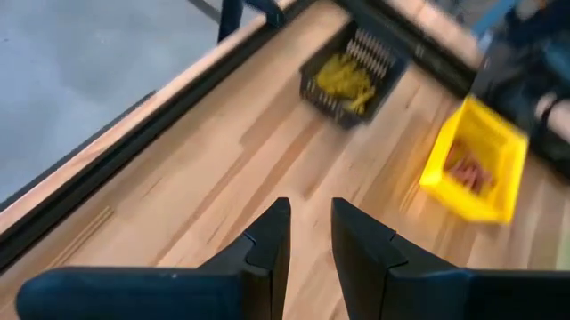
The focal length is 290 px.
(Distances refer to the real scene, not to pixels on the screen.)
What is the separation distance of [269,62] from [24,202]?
1.055 feet

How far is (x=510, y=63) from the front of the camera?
1.560 feet

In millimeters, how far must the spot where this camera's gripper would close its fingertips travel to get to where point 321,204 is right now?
251

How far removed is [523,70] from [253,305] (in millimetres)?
564

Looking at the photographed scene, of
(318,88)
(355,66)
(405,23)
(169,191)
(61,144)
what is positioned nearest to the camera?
(169,191)

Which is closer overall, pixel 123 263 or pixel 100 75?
pixel 123 263

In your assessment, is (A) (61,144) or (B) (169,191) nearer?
(B) (169,191)

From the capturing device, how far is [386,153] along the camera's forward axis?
1.357 feet

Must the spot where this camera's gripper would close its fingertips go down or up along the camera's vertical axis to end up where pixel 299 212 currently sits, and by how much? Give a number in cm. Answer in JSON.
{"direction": "down", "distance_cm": 4.1}

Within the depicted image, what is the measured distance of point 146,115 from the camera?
322 mm

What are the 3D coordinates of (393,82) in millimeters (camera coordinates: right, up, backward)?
(150, 113, -404)

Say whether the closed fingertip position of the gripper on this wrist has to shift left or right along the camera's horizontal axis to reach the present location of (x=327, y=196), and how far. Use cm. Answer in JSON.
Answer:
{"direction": "right", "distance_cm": 4.1}

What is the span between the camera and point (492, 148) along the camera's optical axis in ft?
1.465

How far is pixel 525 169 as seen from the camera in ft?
1.580

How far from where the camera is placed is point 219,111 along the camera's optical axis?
0.365 m

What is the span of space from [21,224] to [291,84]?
33.4 centimetres

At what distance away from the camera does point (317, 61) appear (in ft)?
1.302

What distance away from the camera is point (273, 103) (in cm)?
39.2

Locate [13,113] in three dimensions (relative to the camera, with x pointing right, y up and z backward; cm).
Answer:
(-103.8, 18.7, -108.5)

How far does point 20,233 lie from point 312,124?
1.076ft

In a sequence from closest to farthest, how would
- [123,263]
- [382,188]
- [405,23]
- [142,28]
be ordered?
[123,263] < [382,188] < [405,23] < [142,28]

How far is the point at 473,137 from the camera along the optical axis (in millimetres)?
452

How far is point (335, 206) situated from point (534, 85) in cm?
50.6

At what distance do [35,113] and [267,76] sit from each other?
1.183m

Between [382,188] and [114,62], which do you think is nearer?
[382,188]

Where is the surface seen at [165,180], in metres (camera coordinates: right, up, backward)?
(-0.134, -0.019, -0.316)

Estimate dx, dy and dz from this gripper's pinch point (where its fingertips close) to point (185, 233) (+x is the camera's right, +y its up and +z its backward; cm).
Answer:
(-11.6, -5.6, -19.3)
